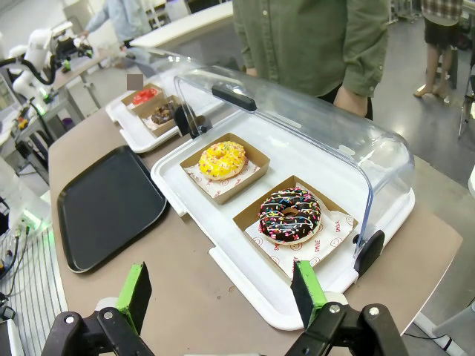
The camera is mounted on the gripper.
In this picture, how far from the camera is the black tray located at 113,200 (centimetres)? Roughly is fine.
Approximately 57 centimetres.
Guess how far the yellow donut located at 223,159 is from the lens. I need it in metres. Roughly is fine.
Depth: 0.51 metres.
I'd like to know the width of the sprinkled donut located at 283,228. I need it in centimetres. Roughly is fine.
Roughly 9 centimetres.
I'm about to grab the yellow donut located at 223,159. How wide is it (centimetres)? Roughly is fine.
Around 9 centimetres across.
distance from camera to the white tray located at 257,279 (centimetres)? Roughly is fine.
Close to 36 centimetres.
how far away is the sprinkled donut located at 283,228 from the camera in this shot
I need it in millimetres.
369 millimetres.
